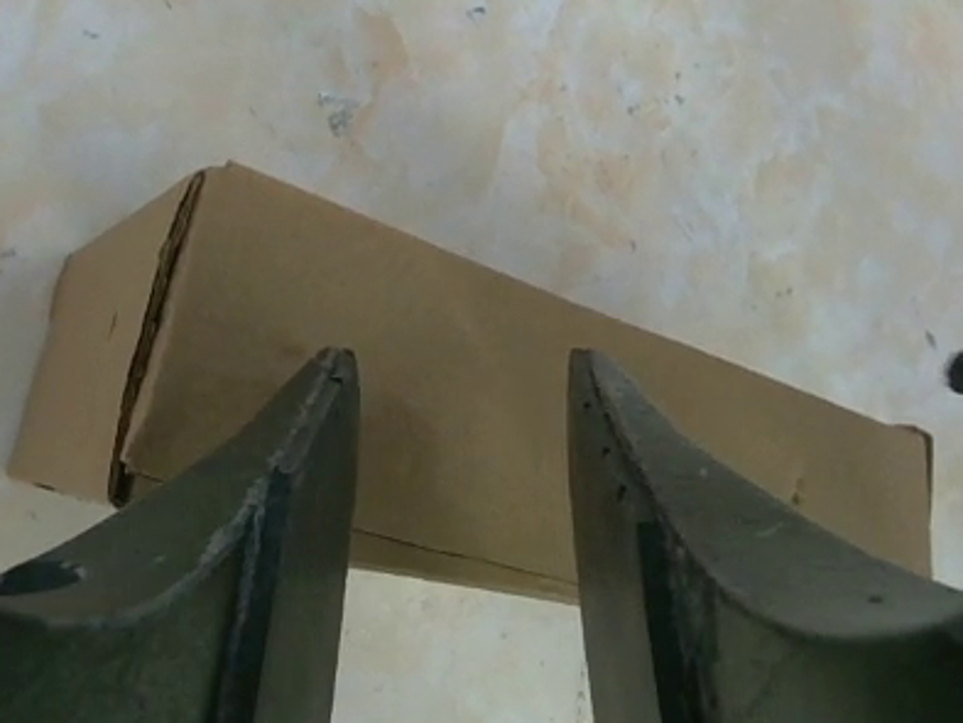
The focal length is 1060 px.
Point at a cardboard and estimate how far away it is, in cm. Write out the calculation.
Location: (246, 275)
Edge pixels: (453, 580), (526, 284)
Apparent span = sqrt((526 - 453)**2 + (580 - 284)**2) = 305 px
Actual span ~ 5.0 cm
Distance = focal length * actual span / apparent span = 1060 * 5.0 / 305 = 17.4 cm
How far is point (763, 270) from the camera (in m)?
0.353
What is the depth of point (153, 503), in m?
0.091
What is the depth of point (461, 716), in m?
0.272
